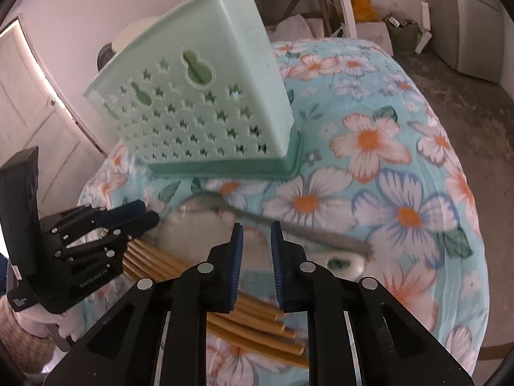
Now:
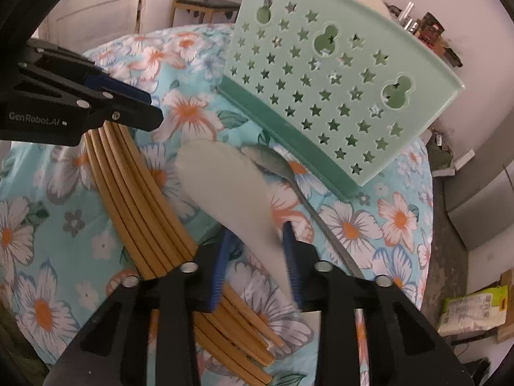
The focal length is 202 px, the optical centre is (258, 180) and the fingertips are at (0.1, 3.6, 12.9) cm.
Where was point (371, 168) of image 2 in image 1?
[267, 137]
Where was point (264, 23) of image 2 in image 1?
[119, 118]
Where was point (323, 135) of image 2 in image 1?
[218, 148]
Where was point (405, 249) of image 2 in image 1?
[393, 167]
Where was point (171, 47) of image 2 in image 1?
[111, 171]
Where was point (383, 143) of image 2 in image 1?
[245, 110]
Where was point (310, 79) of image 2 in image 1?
[167, 124]
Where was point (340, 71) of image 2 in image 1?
[167, 102]
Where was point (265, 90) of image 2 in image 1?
[166, 153]
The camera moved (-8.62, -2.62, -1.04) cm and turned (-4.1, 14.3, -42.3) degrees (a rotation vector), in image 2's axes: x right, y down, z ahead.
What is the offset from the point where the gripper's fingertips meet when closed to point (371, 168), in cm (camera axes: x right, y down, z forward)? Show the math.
Same point in image 1: (267, 137)
Lens distortion: too large to triangulate
Estimated depth ≈ 13.5 cm
Right of the camera ≈ 8.5 cm
Down from the camera ≈ -0.9 cm
From the fingertips = (right, down, depth) − fingertips = (8.5, -0.9, 13.5) − (0.1, 3.6, 12.9) = (8.4, -4.5, 0.6) cm
Between the fingers? no
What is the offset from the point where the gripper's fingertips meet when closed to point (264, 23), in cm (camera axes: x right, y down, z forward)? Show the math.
Same point in image 1: (119, 118)
Lens distortion: too large to triangulate
Estimated depth ≈ 12.3 cm
Right of the camera ≈ 0.4 cm
Down from the camera ≈ -12.3 cm
From the fingertips = (right, down, depth) − fingertips = (0.4, -12.3, 12.3) − (0.1, 3.6, 12.9) = (0.3, -15.9, -0.6) cm
Between the fingers? no
